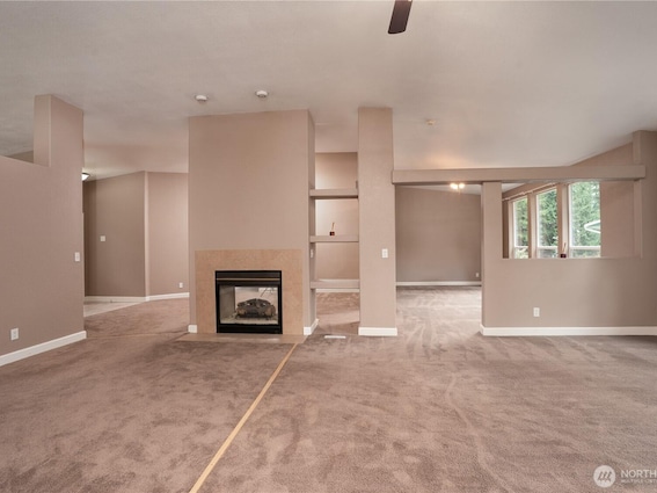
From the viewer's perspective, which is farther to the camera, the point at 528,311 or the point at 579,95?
the point at 528,311

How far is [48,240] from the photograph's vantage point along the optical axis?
437 cm

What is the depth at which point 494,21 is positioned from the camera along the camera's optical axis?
284 cm

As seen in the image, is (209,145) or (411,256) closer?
(209,145)

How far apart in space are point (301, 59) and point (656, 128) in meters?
4.98

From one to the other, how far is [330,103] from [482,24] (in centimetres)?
214

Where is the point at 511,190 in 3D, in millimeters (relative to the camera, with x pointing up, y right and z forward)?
(1628, 5354, 10451)

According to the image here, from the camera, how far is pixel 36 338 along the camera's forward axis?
4.20 meters

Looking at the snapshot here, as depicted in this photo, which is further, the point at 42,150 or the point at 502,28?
the point at 42,150

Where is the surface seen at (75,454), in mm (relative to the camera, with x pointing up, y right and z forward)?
(-1213, -1478, 2097)

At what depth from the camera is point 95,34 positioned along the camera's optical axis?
3.06 m

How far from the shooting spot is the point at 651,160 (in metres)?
4.99

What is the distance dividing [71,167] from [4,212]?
1121 mm

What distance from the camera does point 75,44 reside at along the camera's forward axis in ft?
10.5

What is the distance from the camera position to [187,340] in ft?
15.5

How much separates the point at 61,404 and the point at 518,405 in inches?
139

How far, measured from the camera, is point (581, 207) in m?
7.40

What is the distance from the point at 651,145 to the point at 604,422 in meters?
4.54

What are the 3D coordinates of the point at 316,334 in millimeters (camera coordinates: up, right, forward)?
(-1217, -159, 4950)

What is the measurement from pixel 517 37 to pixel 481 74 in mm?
694

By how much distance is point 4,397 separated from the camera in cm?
295

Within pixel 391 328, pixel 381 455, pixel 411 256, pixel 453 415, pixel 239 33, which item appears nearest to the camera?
pixel 381 455

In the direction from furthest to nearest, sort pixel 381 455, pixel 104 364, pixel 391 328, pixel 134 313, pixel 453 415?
pixel 134 313 > pixel 391 328 > pixel 104 364 > pixel 453 415 > pixel 381 455
